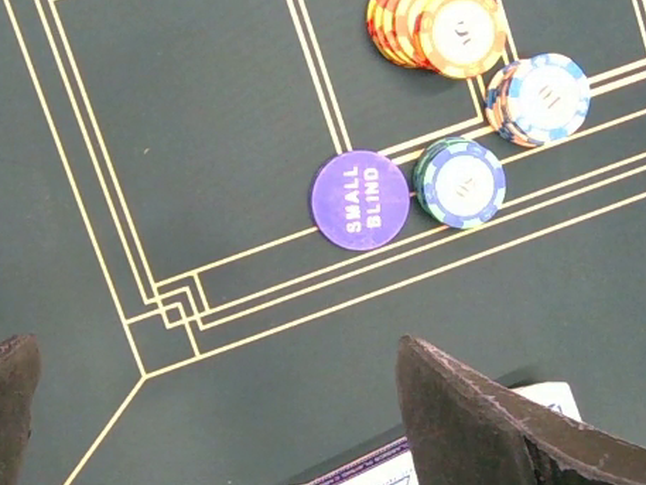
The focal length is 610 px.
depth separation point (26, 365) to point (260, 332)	160 mm
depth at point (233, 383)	289 mm
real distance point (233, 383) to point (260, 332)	28 mm
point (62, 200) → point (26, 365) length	155 mm
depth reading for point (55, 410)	273 mm
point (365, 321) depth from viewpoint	300 mm
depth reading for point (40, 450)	272 mm
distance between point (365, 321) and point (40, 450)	167 mm
